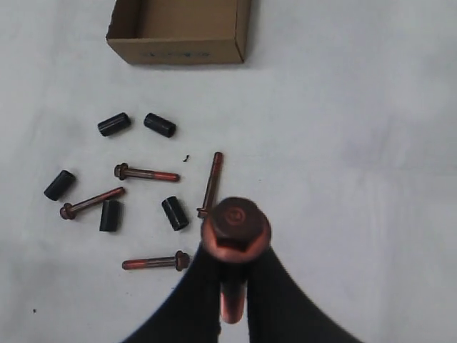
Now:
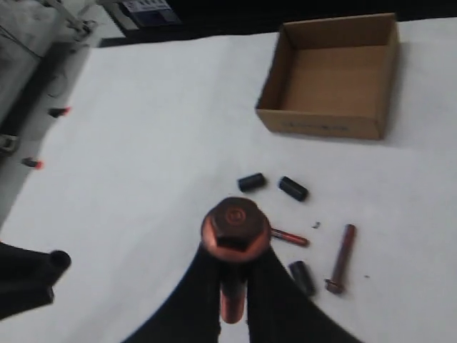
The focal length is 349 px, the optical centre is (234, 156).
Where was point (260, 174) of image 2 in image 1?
[124, 114]
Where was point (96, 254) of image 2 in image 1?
out of view
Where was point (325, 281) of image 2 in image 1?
[197, 210]
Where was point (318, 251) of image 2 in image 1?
[190, 184]
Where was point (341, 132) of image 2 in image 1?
[202, 59]
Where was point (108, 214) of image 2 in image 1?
out of view
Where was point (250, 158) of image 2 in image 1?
[110, 96]
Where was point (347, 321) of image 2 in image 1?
hidden
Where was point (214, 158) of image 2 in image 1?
[68, 101]
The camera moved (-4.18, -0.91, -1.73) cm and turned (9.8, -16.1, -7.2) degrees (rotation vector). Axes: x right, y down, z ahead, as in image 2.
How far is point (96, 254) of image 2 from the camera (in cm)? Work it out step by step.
Match in image 1: out of view, so can't triangulate
Depth by eye ≈ 49.5 cm
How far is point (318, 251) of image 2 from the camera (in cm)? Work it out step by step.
Match in image 1: (190, 184)
Lens distortion: small
Without the rotation = (190, 184) rotated by (-9.8, 16.1, 7.2) degrees = (282, 246)
Shift in x = 282 - 318 = -36 px
Pixels from centre = 282 - 234 = 48 px
Depth = (focal length × move right - pixels from centre × move ahead) / shift = (349 × (-4.18) - 48 × (-1.73)) / (-36) = (-1458.82 - (-83.04)) / (-36) = -1375.78 / (-36) = 38.2 cm
